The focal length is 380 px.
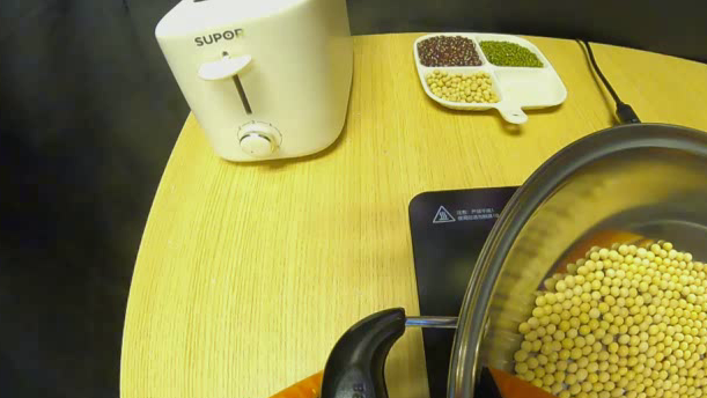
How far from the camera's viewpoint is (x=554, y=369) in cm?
14.5

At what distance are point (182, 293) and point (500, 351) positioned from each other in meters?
0.241

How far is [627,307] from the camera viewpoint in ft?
0.504

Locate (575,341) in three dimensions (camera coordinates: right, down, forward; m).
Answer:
(0.111, 0.083, 0.151)

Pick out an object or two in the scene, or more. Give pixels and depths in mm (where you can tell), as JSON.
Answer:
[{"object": "steel pot", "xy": [653, 177], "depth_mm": 150}, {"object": "white toaster", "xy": [258, 54], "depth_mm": 236}, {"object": "round wooden table", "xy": [248, 257], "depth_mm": 283}, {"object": "black induction cooktop", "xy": [455, 229]}]

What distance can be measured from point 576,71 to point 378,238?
33.9 cm

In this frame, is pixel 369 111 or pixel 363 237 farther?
pixel 369 111

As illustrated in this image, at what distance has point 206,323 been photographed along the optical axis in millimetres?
253

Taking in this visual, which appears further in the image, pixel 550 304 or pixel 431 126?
pixel 431 126

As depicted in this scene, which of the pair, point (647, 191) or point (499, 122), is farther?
point (499, 122)

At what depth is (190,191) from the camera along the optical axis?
33.1 centimetres

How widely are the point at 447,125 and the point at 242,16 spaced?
0.214 m

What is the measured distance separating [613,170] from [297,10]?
0.716 feet

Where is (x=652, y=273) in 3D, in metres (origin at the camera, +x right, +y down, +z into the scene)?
(0.173, 0.048, 0.160)

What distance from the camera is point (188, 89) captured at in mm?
268

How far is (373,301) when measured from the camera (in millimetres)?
248

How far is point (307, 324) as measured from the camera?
244 millimetres

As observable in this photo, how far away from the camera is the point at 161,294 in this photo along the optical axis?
27.1cm
